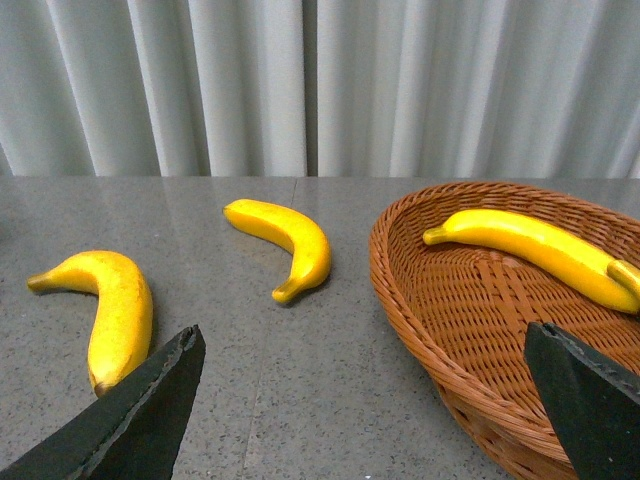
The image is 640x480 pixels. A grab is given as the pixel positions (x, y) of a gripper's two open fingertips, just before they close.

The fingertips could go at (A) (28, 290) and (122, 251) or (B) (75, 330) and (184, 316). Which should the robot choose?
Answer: B

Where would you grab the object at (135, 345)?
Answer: [[90, 320], [161, 289]]

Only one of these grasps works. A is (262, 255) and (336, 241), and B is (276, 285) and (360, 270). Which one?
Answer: A

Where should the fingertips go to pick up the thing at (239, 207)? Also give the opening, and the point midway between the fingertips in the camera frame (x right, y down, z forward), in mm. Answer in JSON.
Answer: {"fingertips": [[256, 249], [331, 239]], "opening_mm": 84, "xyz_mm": [-28, 0, 436]}

